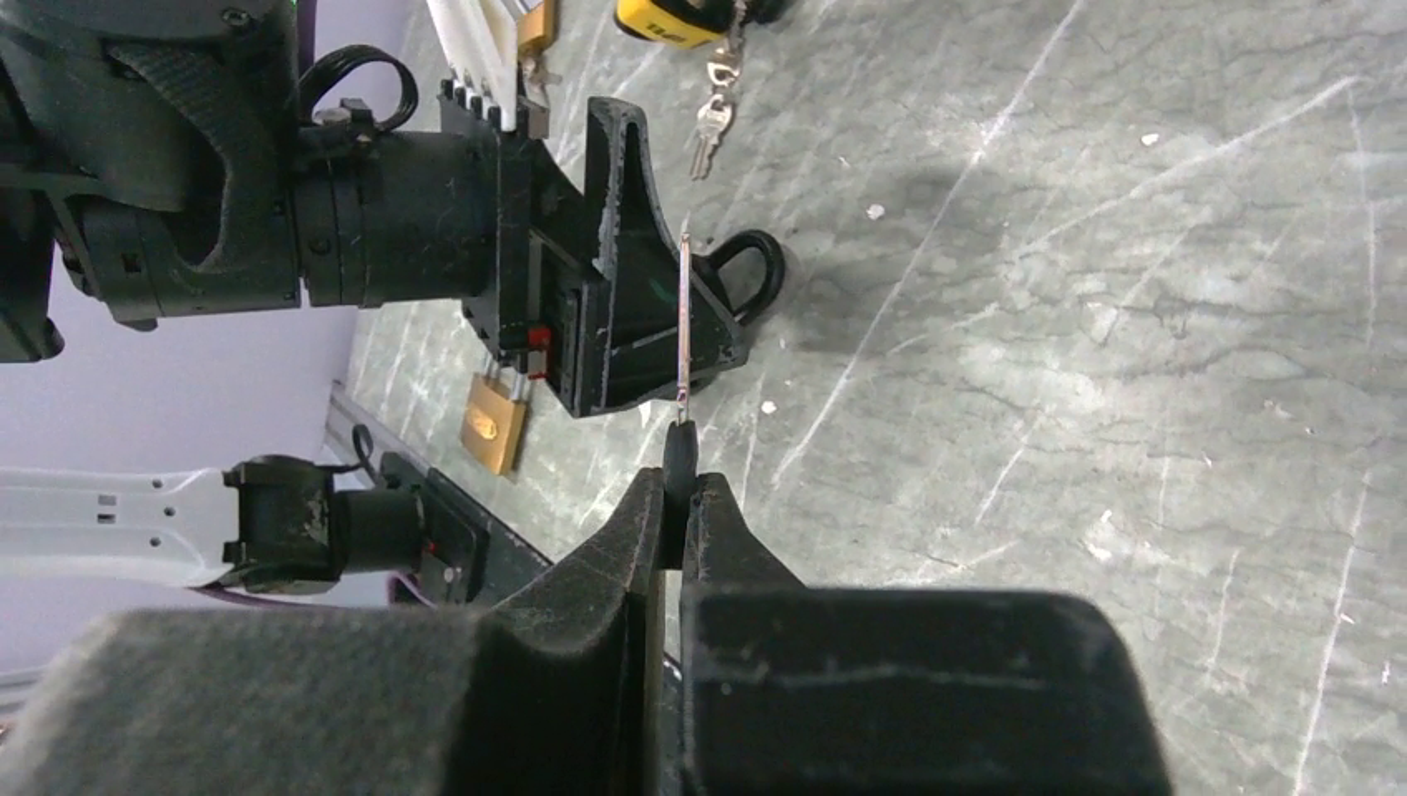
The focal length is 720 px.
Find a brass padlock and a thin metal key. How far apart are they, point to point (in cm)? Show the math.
Brass padlock: at (495, 410), depth ≈ 48.1 cm
Thin metal key: at (715, 115), depth ≈ 36.0 cm
Gap in the image plane ≈ 21.1 cm
Depth gap = 48.1 - 36.0 = 12.1 cm
Straight-line distance = √(gap in the image plane² + depth gap²) = √(21.1² + 12.1²) = 24.3 cm
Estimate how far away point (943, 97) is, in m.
0.27
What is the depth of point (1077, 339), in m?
0.23
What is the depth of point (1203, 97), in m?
0.21
